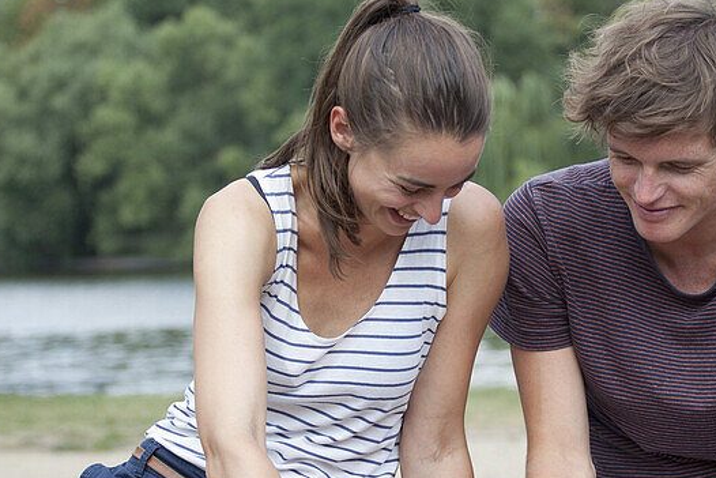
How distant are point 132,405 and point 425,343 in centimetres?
1285

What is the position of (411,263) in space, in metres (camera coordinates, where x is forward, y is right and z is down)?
(3.74, 0.15, 0.07)

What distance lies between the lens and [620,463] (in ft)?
13.0

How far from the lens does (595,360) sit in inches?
149

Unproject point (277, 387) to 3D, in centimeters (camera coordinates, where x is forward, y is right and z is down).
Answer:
(366, -22, 40)

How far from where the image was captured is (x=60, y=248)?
198ft

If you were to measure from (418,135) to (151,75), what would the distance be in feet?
179

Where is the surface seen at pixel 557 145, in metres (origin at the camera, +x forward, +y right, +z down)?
(39.31, 5.75, -2.71)

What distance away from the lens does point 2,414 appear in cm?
1556

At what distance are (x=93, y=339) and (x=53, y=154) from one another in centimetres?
3056

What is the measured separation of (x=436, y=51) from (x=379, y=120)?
0.72 ft

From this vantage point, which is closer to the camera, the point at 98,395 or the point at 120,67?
the point at 98,395

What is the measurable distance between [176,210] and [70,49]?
27.6 ft

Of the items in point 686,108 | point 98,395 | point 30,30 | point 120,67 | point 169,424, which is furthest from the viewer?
point 30,30

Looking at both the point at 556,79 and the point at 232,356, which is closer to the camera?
the point at 232,356

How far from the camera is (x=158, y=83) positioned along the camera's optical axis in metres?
57.0

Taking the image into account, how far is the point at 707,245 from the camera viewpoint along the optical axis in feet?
12.1

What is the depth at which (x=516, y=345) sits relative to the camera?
387cm

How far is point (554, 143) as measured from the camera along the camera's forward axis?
39.2m

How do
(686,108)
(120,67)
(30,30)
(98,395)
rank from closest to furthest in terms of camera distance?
(686,108), (98,395), (120,67), (30,30)

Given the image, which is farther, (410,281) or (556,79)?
(556,79)

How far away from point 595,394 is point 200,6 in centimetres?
6055

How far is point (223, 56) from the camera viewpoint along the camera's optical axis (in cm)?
5763
